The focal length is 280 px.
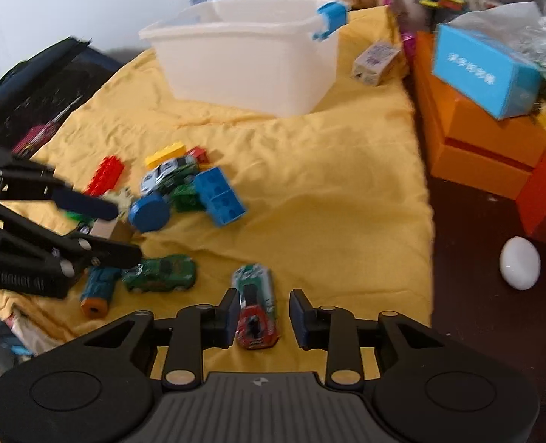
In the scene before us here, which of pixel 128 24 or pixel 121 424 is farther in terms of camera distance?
pixel 128 24

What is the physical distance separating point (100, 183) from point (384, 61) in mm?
470

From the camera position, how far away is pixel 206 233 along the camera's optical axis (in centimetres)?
24.6

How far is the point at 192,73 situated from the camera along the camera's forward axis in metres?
0.36

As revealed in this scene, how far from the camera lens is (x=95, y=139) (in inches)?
14.87

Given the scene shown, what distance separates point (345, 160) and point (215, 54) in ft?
0.69

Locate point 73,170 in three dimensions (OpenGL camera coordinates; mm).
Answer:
(-289, 77, -333)

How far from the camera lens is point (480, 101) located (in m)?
0.20

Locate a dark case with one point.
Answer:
(42, 85)

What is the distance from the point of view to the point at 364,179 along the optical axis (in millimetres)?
269

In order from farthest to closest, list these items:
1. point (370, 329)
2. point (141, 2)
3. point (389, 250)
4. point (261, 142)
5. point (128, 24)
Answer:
point (128, 24)
point (141, 2)
point (261, 142)
point (389, 250)
point (370, 329)

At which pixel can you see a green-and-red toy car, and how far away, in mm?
[254,308], 177 mm

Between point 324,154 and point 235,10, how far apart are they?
0.34 metres

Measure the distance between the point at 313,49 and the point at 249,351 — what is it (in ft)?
1.05

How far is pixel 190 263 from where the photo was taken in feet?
0.71

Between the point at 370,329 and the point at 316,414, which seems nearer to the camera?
the point at 316,414

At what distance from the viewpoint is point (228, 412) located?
44 mm

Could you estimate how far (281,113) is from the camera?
0.35m

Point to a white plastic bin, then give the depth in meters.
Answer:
(245, 63), 0.305 meters

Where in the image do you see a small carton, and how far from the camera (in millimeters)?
(375, 61), 401 millimeters

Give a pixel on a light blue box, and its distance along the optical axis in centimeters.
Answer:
(484, 74), 17.8 centimeters

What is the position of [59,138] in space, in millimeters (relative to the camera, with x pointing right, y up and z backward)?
(-400, 159, -402)

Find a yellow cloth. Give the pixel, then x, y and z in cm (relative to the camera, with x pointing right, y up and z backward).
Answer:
(306,186), at (3.2, 3.3, -26.9)
